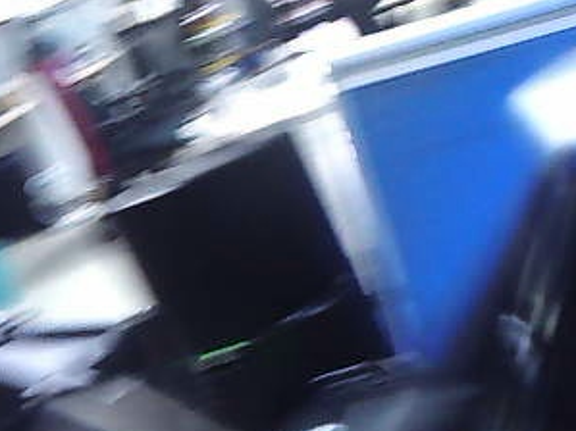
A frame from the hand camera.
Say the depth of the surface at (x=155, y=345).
9.1 in
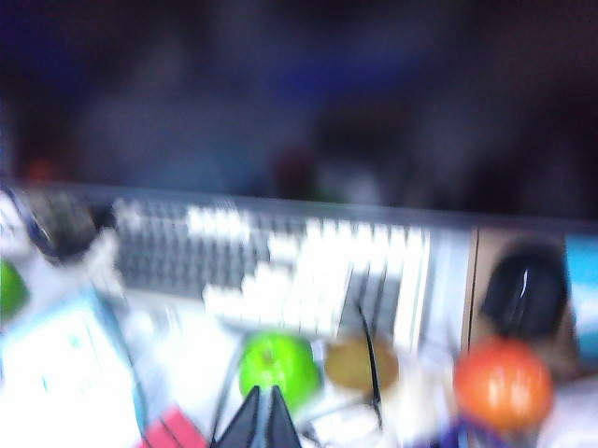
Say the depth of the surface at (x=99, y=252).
22.3 in
